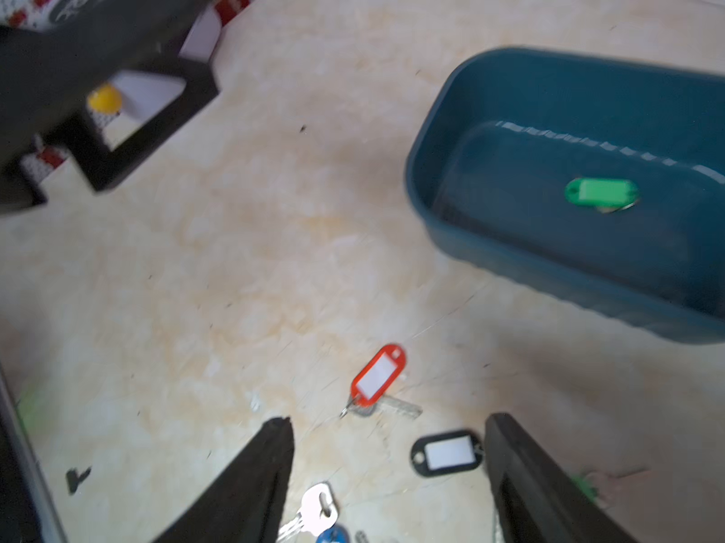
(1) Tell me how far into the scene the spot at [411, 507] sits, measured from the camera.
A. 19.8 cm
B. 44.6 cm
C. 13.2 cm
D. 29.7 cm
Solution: A. 19.8 cm
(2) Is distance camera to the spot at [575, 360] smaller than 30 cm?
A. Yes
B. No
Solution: A. Yes
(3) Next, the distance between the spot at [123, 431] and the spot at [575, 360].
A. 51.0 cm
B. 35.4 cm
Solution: B. 35.4 cm
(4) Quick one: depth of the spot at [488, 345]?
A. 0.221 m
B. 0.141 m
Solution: A. 0.221 m
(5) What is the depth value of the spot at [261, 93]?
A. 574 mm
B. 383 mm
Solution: B. 383 mm
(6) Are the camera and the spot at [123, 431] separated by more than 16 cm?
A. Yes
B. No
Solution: A. Yes
